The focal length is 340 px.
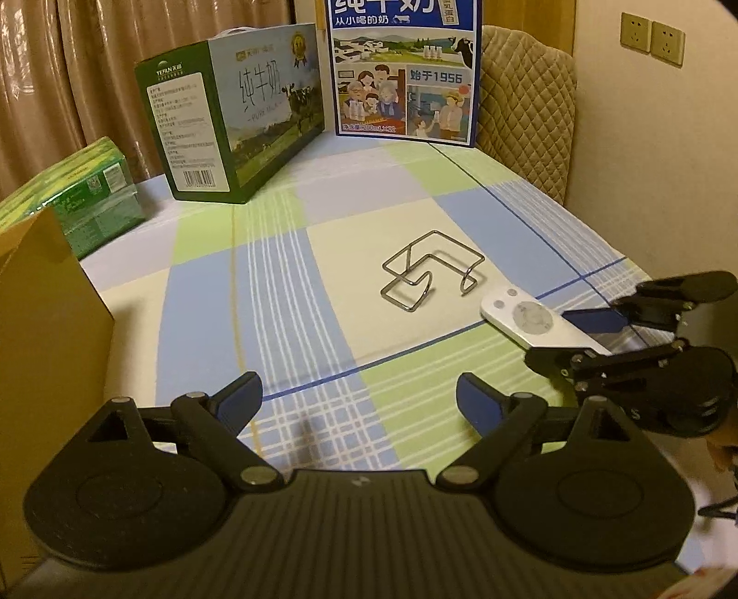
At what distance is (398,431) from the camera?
0.191 m

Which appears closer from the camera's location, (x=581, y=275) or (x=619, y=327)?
(x=619, y=327)

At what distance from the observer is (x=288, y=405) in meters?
0.206

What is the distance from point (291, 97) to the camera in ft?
1.411

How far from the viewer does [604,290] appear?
260mm

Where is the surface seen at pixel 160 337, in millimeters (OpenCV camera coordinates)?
(-164, 36, 247)

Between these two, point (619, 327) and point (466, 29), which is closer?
point (619, 327)

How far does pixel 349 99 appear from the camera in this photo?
0.482 metres

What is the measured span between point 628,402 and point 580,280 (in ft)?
0.612

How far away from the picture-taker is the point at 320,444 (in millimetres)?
187

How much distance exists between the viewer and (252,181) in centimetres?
39.2

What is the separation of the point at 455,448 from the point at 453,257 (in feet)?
0.563

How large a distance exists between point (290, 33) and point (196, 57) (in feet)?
0.597

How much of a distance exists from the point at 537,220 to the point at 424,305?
0.615 feet

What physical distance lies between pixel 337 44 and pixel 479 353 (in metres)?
0.472

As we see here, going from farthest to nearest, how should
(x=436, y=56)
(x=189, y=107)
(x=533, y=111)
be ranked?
(x=533, y=111) > (x=436, y=56) > (x=189, y=107)

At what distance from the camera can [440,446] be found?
0.596ft

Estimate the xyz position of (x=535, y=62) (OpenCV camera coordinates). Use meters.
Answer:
(0.360, -0.476, 0.524)

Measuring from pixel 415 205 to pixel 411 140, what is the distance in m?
0.202

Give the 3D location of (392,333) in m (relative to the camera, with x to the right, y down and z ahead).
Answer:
(0.022, 0.028, 0.243)

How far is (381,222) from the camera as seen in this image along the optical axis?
13.50 inches

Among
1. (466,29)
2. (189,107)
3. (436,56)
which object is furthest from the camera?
(436,56)
